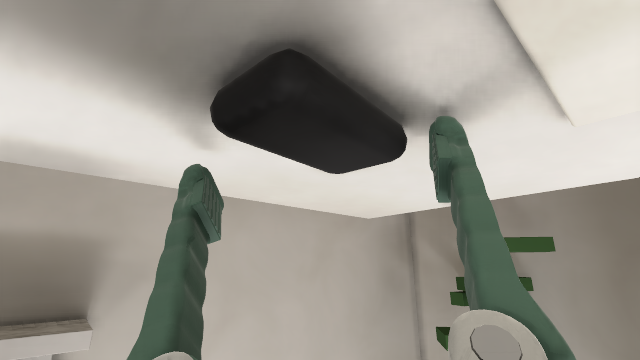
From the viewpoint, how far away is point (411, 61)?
0.125 metres

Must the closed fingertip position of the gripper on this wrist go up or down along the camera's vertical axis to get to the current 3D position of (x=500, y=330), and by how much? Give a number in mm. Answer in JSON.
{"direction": "down", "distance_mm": 41}

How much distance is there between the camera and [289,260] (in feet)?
3.648

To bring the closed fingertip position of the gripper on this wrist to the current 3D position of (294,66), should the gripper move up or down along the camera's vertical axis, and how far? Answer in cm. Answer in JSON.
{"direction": "up", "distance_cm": 3.2}

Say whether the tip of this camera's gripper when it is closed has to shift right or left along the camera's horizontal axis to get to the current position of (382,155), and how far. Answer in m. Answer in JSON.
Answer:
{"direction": "right", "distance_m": 0.034}

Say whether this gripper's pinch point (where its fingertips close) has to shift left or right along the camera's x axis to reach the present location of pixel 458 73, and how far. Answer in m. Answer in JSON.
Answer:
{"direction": "right", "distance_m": 0.062}

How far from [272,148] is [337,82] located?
0.048 meters

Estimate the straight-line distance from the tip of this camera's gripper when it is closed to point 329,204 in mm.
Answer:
237

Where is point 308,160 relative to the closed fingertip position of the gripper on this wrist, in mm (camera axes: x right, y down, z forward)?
(-6, -2, -9)

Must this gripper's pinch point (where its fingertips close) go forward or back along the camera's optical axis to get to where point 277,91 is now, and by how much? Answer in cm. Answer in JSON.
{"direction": "back", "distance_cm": 6.8}

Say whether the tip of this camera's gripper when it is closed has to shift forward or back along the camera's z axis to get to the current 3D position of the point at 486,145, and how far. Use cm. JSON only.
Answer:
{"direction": "forward", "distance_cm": 3.5}

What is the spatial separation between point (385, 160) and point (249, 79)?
0.287 feet

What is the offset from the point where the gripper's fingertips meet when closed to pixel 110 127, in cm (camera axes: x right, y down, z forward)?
(-12.9, -2.3, 0.7)

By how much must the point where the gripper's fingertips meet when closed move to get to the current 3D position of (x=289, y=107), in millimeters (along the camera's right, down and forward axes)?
(-11, -18, -63)

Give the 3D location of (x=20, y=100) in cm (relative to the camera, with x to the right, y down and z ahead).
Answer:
(-15.4, -4.1, 15.4)

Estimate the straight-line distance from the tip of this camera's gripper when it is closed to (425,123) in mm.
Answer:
68

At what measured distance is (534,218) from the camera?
49.02 inches

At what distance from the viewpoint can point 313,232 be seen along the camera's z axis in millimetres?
1216

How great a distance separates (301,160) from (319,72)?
0.205 ft

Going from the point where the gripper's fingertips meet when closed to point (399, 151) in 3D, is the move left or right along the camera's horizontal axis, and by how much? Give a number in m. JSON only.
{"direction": "right", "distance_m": 0.044}
